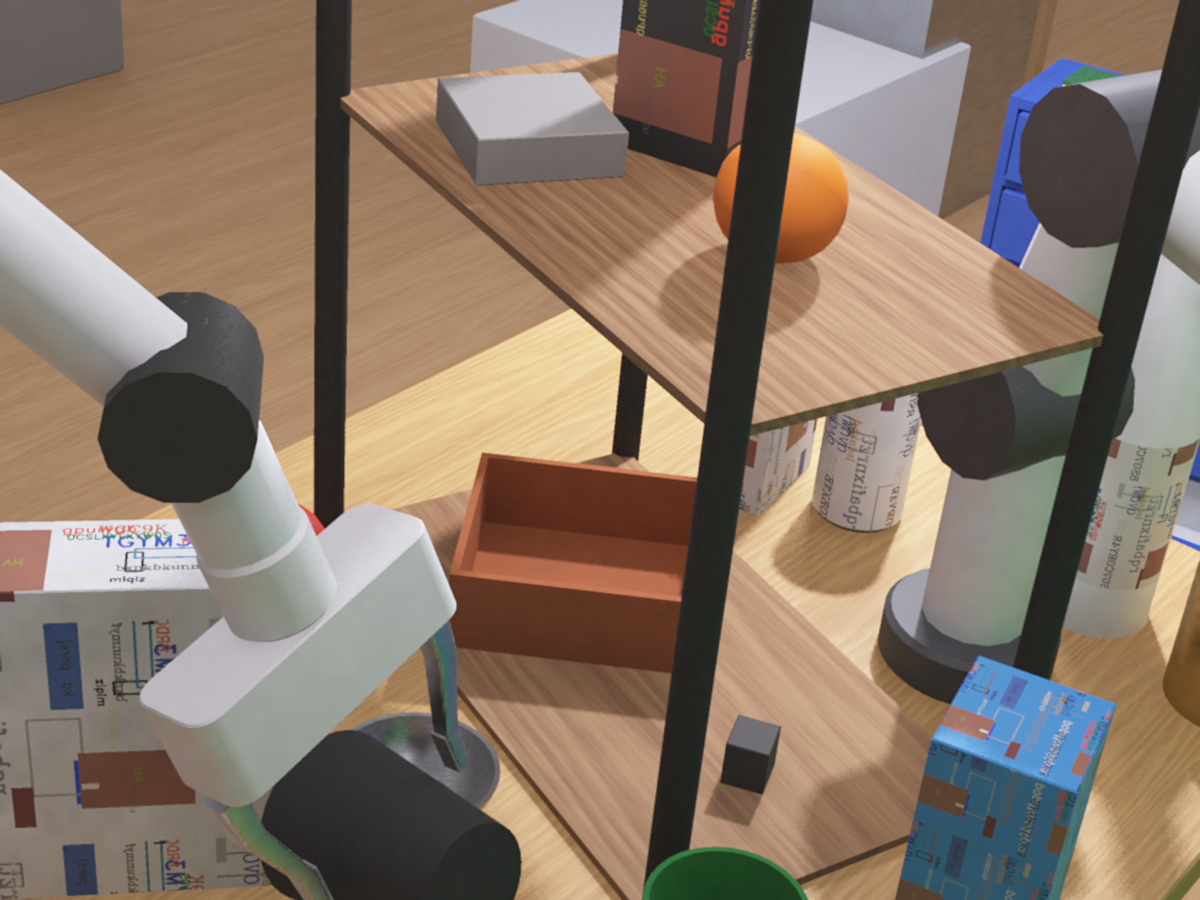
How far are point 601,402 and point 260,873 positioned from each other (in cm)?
56.6

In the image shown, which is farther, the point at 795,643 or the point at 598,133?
the point at 795,643

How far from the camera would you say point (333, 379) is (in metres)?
1.237

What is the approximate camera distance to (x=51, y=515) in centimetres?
234.6

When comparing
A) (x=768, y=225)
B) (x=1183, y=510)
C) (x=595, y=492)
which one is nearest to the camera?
(x=768, y=225)

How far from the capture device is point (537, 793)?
3.634 ft

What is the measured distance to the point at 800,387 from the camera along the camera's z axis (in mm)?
888

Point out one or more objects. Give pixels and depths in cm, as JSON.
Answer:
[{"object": "block", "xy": [750, 754], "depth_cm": 110.1}, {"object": "cup", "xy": [386, 828], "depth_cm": 86.0}]

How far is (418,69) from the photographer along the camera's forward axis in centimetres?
369.6

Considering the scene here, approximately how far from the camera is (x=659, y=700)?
46.42 inches

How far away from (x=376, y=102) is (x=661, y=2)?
189 mm

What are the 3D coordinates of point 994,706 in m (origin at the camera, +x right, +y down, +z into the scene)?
(0.181, 0.117, 0.879)

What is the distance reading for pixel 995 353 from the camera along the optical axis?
3.057ft

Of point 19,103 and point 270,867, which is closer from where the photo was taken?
point 270,867

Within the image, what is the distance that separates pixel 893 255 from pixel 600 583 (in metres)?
0.355

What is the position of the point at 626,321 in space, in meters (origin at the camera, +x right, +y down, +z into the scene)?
(0.013, -0.062, 0.928)

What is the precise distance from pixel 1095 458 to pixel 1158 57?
336.6cm

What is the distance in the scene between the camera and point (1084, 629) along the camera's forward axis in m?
1.282
